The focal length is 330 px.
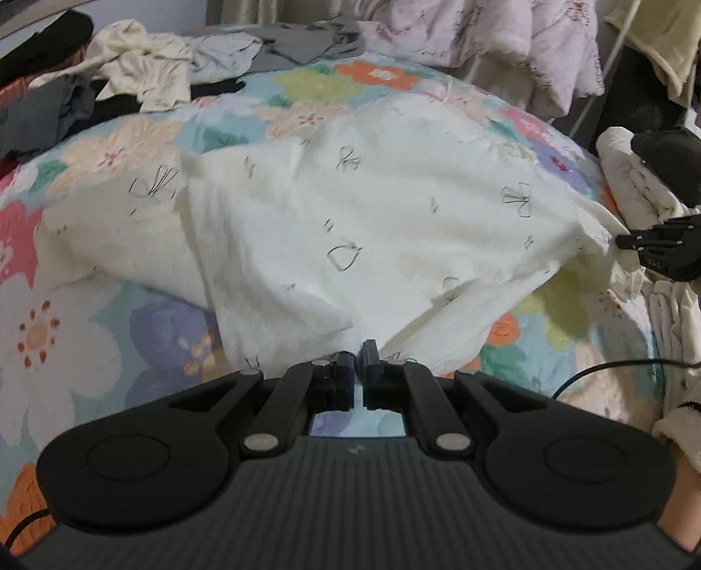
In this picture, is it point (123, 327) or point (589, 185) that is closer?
point (123, 327)

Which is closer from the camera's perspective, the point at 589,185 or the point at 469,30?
the point at 589,185

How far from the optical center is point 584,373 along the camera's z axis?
23.5 centimetres

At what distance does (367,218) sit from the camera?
0.240 metres

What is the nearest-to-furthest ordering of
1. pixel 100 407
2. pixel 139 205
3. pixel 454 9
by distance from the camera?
pixel 100 407
pixel 139 205
pixel 454 9

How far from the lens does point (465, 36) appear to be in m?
0.657

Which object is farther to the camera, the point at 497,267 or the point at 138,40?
the point at 138,40

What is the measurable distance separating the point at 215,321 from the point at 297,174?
0.130m

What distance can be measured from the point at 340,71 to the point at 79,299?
0.566m

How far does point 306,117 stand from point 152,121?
0.205 m

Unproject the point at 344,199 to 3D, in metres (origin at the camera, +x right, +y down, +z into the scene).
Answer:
(-0.009, -0.054, 0.245)

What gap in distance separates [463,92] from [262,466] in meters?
0.749

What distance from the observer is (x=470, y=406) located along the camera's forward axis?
77 mm

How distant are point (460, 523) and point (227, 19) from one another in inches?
54.86

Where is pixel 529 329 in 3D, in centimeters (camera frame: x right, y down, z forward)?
(14.9, 4.9, 25.0)

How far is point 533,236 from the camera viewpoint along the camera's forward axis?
10.13 inches

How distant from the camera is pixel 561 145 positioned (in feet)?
1.996

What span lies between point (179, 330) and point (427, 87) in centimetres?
60.6

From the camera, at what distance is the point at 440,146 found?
27.5cm

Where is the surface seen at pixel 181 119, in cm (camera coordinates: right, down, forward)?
(-21.6, -18.9, 33.4)

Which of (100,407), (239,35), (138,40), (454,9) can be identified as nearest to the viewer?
(100,407)

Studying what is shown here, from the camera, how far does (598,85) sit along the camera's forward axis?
2.289 ft

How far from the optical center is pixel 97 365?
0.154m
